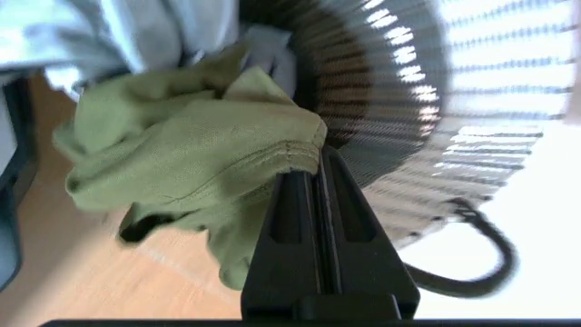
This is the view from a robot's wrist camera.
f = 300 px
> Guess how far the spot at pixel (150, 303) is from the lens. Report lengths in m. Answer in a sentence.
From where the picture was taken, the spot at pixel (150, 303) is about 0.615 m away.
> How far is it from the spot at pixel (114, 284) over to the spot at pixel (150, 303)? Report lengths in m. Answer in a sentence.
The Euclidean distance from the spot at pixel (114, 284) to the spot at pixel (150, 303) measures 0.083 m.
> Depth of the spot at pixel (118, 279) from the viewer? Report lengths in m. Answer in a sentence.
The spot at pixel (118, 279) lies at roughly 0.585 m from the camera.
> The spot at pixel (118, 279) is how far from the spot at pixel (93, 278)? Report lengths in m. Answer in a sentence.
The spot at pixel (118, 279) lies at a distance from the spot at pixel (93, 278) of about 0.043 m.
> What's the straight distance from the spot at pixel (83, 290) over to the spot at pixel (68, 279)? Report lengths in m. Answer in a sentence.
From the spot at pixel (83, 290) to the spot at pixel (68, 279) it is 0.035 m.
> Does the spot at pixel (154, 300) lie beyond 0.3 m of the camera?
yes
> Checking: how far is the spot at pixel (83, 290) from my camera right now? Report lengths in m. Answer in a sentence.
The distance between the lens and the spot at pixel (83, 290) is 0.560 m.
